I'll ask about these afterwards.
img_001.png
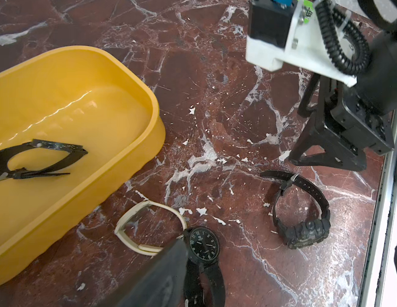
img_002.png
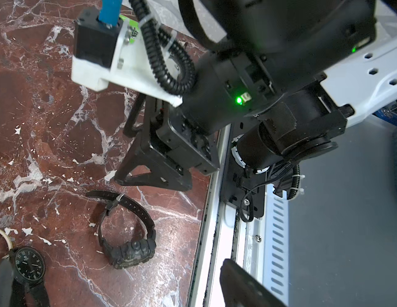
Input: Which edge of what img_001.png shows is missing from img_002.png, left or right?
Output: left
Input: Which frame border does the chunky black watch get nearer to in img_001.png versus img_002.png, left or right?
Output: right
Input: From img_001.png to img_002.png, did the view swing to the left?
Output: no
